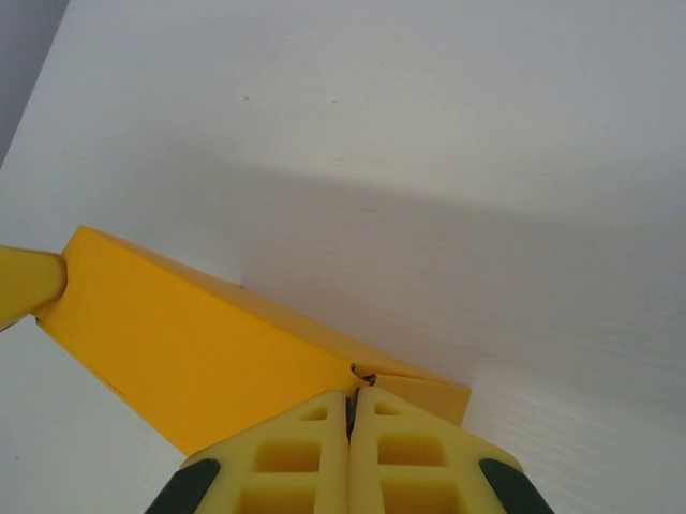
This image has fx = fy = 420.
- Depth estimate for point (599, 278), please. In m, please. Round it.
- about 0.16 m
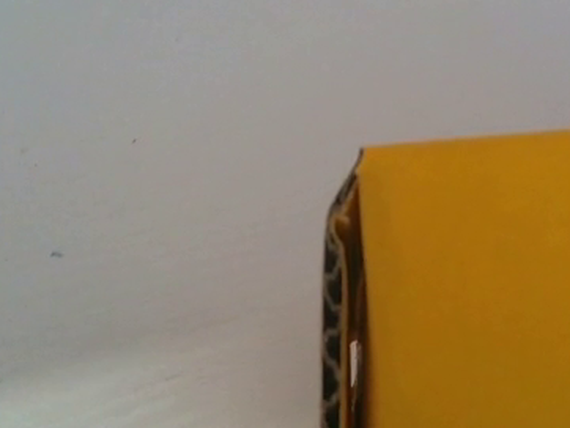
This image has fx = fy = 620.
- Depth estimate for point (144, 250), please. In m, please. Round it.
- about 0.17 m
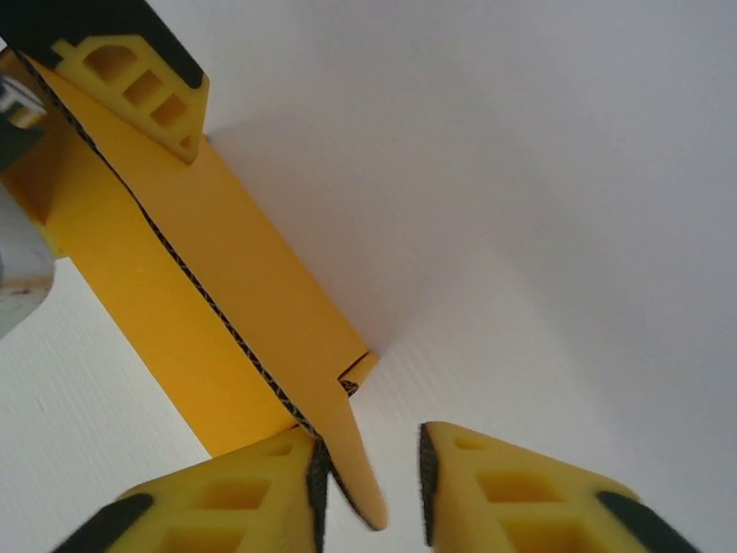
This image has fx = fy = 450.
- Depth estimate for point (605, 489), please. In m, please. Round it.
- about 0.06 m
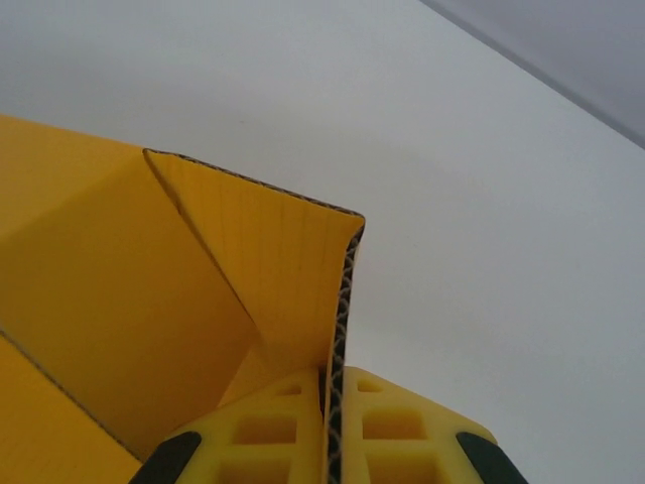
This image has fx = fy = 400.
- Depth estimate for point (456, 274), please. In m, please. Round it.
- about 0.30 m
